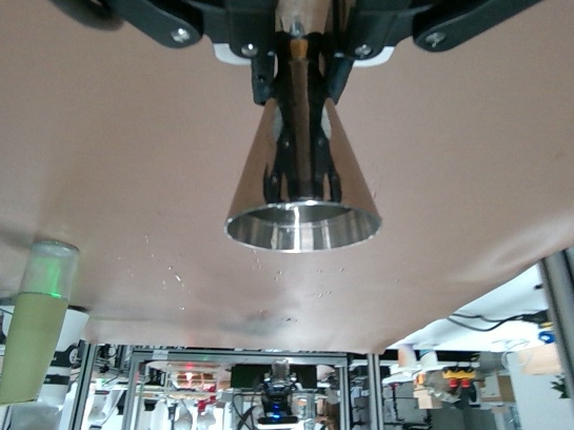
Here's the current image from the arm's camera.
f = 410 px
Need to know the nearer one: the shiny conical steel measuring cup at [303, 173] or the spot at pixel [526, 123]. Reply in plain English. I'd say the shiny conical steel measuring cup at [303, 173].
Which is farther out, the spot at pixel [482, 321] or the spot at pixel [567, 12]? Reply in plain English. It would be the spot at pixel [482, 321].
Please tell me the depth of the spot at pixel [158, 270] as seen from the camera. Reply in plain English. Roughly 29 inches.
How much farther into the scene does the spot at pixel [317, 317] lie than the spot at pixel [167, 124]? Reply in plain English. It's 29 inches farther away.
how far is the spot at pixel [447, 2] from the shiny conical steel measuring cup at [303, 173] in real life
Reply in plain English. I get 2 inches.
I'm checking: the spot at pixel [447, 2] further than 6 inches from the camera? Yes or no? No
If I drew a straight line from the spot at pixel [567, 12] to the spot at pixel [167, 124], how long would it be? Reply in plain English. Straight line: 12 inches.
